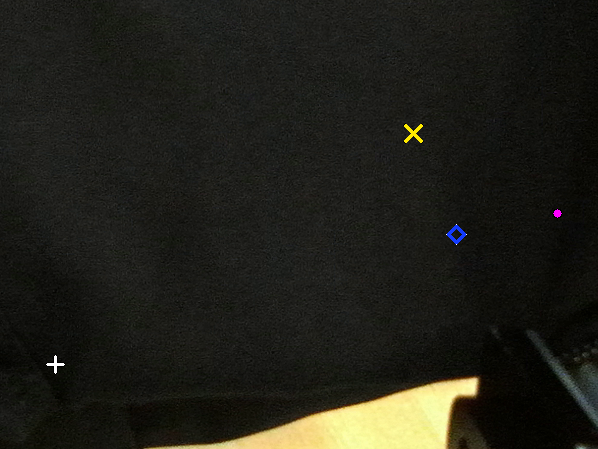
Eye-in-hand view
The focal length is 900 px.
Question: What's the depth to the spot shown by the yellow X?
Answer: 6 inches.

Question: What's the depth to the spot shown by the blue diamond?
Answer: 6 inches.

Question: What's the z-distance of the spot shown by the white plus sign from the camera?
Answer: 7 inches.

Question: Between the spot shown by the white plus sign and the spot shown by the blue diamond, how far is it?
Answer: 3 inches.

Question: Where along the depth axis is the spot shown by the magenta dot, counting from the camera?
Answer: 6 inches.

